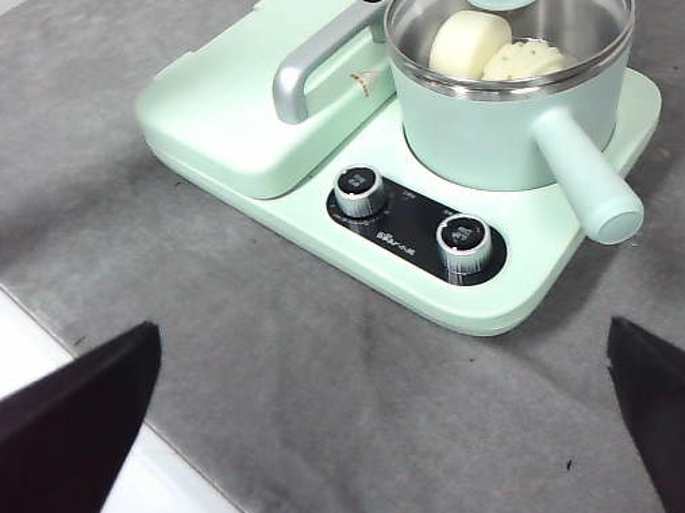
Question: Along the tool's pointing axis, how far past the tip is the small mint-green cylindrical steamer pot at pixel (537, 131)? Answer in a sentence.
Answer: Along the gripper's pointing direction, the small mint-green cylindrical steamer pot at pixel (537, 131) lies ahead of the fingertips by 9.5 inches.

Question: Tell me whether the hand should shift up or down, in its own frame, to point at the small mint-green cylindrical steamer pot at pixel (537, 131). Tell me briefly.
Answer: It's down.

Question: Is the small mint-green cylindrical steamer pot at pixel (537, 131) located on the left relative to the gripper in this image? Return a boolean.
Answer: False

